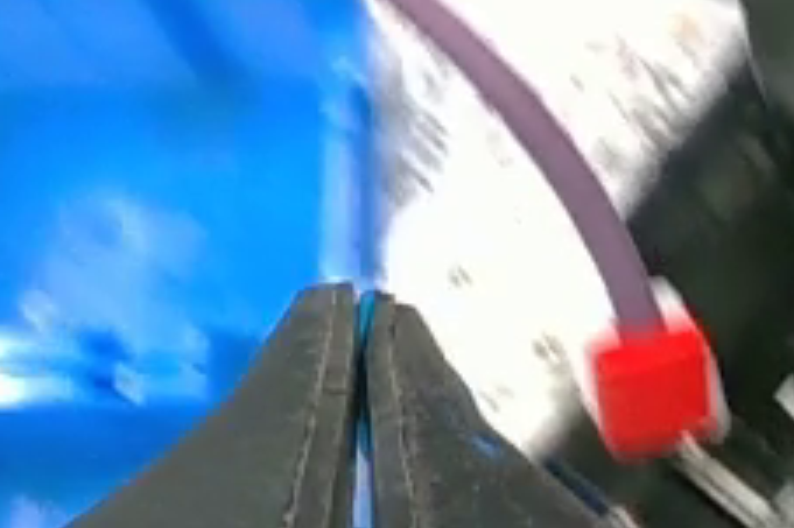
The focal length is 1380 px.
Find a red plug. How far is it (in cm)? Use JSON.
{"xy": [655, 379], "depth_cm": 22.5}
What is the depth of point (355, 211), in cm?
46.9
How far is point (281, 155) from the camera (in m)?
0.54
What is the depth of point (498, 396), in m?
0.49
